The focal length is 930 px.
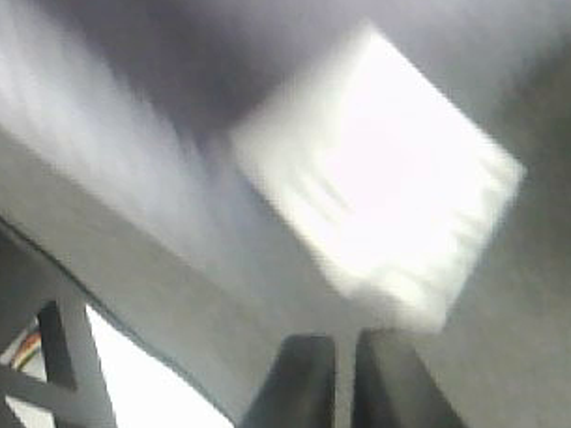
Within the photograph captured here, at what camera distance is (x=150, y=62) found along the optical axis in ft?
0.549

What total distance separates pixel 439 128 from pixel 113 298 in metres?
0.110

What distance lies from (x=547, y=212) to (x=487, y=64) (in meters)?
0.028

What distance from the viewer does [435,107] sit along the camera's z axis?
0.476 feet

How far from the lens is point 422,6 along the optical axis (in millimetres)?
136

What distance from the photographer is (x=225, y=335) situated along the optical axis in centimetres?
21.5

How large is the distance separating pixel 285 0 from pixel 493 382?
85 millimetres

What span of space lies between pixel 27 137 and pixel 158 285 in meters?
0.044

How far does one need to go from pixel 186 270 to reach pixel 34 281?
29.5 centimetres

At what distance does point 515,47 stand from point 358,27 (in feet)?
0.081

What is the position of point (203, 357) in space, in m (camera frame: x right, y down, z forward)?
(-0.019, 0.034, 0.225)

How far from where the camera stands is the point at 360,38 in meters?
0.144

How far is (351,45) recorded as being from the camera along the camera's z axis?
0.146 metres

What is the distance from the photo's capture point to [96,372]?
46.3 cm

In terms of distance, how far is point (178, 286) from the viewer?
0.210 metres

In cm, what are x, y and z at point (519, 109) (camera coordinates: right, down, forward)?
(3.5, -1.6, 14.0)

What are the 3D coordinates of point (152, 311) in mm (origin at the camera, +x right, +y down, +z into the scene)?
(-31, 22, 222)

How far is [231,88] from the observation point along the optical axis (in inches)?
6.43
